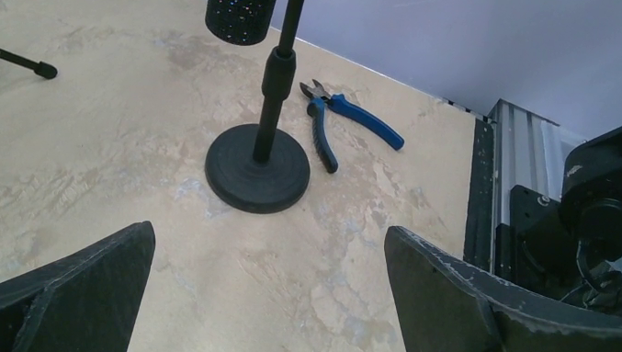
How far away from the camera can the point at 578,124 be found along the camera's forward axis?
2.087 ft

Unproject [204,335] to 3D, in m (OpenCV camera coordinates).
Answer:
(-0.082, 0.123, 0.302)

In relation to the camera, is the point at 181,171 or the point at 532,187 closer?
the point at 181,171

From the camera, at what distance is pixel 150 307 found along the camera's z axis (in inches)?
11.97

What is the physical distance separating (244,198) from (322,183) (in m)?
0.094

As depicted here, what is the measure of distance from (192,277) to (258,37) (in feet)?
0.659

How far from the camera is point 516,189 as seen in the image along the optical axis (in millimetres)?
505

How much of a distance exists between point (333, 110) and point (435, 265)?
43.5 cm

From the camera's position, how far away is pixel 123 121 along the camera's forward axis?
16.45 inches

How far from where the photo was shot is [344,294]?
36.0cm

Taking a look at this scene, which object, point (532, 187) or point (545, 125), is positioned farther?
point (545, 125)

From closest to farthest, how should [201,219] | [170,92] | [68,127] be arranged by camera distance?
[201,219], [68,127], [170,92]

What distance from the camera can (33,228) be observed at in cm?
31.7

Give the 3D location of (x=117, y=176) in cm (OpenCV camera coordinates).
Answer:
(-18.7, 0.1, 37.1)

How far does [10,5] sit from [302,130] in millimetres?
424

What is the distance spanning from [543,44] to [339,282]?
46.9 cm

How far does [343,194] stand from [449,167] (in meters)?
0.167

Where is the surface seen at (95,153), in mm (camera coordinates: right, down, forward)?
(-216, -22, 382)

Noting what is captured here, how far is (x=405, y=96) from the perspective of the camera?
23.61 inches

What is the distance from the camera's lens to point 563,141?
620 mm

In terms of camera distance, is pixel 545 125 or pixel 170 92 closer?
pixel 170 92

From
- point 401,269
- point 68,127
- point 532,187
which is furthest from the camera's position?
point 532,187

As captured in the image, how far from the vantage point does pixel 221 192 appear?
15.21 inches
